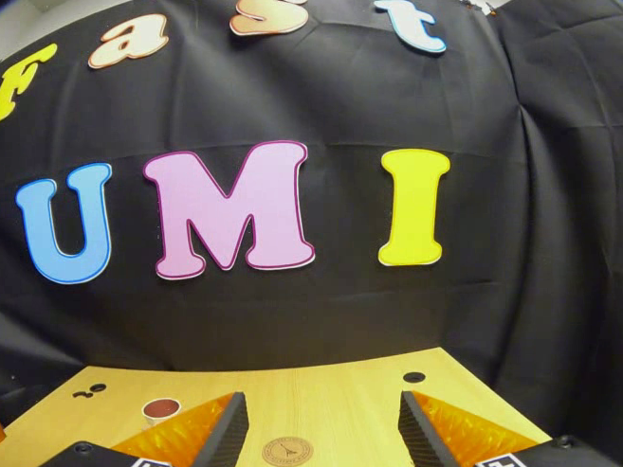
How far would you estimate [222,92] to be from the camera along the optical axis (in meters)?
0.607

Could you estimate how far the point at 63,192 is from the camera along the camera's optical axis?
1.811 ft

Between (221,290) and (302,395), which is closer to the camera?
(302,395)

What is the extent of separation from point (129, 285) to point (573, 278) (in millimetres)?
1084

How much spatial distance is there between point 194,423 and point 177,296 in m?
0.598

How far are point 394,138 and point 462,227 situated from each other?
0.987 feet

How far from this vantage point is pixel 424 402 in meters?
0.115

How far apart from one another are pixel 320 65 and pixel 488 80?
0.511 meters

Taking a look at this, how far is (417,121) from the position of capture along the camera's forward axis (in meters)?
0.677

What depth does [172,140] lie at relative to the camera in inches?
23.58

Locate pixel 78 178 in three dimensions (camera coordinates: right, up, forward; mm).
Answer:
(-547, 166, 557)

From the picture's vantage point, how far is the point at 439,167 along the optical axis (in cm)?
68.7

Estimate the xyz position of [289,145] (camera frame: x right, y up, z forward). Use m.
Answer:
(-0.047, 0.218, 0.639)

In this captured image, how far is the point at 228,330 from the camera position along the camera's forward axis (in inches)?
26.28

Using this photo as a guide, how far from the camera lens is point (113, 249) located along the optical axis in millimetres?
597

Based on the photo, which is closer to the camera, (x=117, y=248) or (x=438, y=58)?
(x=117, y=248)

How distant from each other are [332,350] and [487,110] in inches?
34.04

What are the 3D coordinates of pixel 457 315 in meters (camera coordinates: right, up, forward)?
(0.398, -0.245, 0.733)

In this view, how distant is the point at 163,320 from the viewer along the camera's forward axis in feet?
2.105

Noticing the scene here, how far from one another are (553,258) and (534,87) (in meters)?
0.580

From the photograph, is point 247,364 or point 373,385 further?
point 247,364
